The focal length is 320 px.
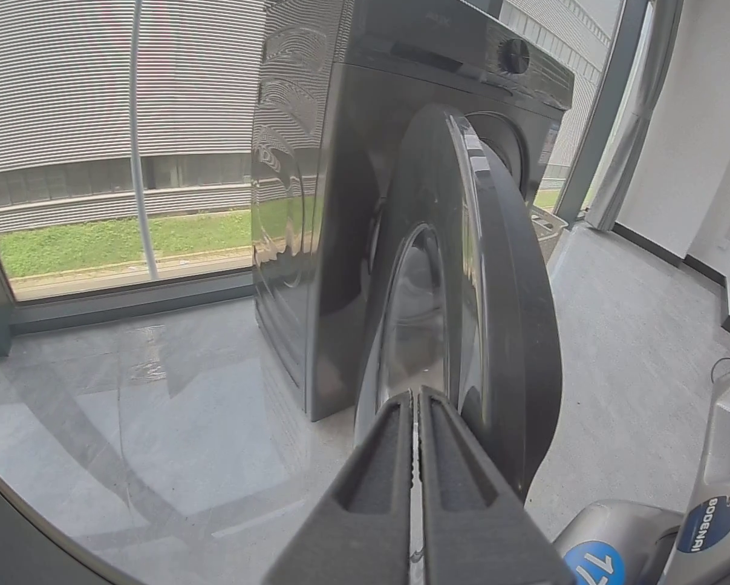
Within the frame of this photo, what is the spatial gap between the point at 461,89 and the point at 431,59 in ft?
0.269

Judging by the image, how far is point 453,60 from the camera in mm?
338

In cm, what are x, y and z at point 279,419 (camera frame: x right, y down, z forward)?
(-20.7, 30.7, 75.3)

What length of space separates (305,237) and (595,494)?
0.885 metres

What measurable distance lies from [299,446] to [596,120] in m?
2.424

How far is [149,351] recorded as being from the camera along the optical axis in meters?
0.834

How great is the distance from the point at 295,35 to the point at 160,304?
88.0cm

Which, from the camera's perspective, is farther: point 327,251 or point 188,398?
point 188,398

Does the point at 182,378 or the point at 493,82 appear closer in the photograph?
the point at 493,82

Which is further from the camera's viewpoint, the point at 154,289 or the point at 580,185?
the point at 580,185

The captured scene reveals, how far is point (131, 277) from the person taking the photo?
858mm

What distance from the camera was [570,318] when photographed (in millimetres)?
1172

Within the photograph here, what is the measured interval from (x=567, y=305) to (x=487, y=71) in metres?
1.202

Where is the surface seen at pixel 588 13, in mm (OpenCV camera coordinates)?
(1240, -1524, 1043)

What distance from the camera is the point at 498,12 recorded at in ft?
2.367

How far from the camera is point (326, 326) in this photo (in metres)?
0.528

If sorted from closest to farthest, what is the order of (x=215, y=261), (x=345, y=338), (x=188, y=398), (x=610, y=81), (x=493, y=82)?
(x=493, y=82)
(x=345, y=338)
(x=188, y=398)
(x=215, y=261)
(x=610, y=81)

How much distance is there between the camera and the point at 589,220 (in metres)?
2.211

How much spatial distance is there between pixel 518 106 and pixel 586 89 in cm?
169.2

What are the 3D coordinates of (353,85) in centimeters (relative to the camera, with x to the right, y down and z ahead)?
(-1.9, -23.0, 30.7)

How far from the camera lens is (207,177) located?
31.99 inches

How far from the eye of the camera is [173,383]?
771 millimetres

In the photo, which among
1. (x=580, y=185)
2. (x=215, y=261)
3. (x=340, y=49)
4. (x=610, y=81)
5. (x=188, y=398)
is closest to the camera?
(x=340, y=49)
